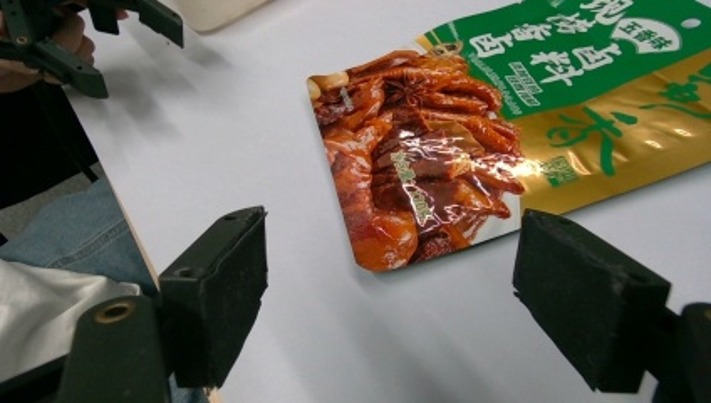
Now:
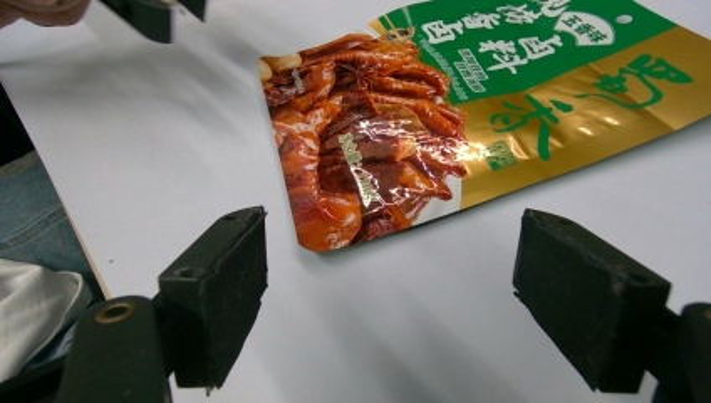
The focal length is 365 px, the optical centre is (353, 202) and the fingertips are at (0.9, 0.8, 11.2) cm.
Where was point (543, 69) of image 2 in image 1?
[601, 79]
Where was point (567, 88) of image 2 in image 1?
[630, 99]
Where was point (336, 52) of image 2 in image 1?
[383, 69]
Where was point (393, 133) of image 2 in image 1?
[445, 150]
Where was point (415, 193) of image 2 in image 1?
[471, 212]
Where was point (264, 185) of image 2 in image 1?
[318, 204]
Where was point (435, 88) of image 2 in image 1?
[487, 103]
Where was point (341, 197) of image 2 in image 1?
[395, 215]
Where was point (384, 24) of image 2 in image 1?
[431, 39]
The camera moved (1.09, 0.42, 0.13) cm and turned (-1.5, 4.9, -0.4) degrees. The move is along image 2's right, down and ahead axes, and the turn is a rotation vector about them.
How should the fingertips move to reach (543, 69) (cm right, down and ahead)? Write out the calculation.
In image 1: (601, 79)
Lens distortion: small
Without the rotation = (601, 79) rotated by (1.5, -4.9, 0.4) degrees = (561, 77)
Shift in x = 561 - 543 = 18 px
Pixels from centre = 561 - 353 = 208 px
Depth = (focal length * move right - pixels from centre * move ahead) / shift = (365 * 1.09 - 208 * 0.13) / 18 = (397.85 - 27.04) / 18 = 370.81 / 18 = 20.6 cm
Right of the camera = (x - centre x) * depth / focal length = (543 - 353) * 20.6 / 365 = 10.7 cm
Down from the camera = (y - centre y) * depth / focal length = (69 - 202) * 20.6 / 365 = -7.5 cm
Offset = (right, down, depth) - fingertips = (10.7, -7.5, 20.6) - (0.9, 0.8, 11.2) = (9.8, -8.3, 9.4) cm
Would the fingertips close on that exact spot? no
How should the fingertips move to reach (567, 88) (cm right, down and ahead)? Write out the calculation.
In image 1: (630, 99)
Lens distortion: small
Without the rotation = (630, 99) rotated by (1.5, -4.9, 0.4) degrees = (586, 97)
Shift in x = 586 - 567 = 19 px
Pixels from centre = 586 - 353 = 233 px
Depth = (focal length * move right - pixels from centre * move ahead) / shift = (365 * 1.09 - 233 * 0.13) / 19 = (397.85 - 30.29) / 19 = 367.56 / 19 = 19.3 cm
Right of the camera = (x - centre x) * depth / focal length = (567 - 353) * 19.3 / 365 = 11.3 cm
Down from the camera = (y - centre y) * depth / focal length = (88 - 202) * 19.3 / 365 = -6.0 cm
Offset = (right, down, depth) - fingertips = (11.3, -6.0, 19.3) - (0.9, 0.8, 11.2) = (10.4, -6.8, 8.1) cm
Would the fingertips close on that exact spot? no
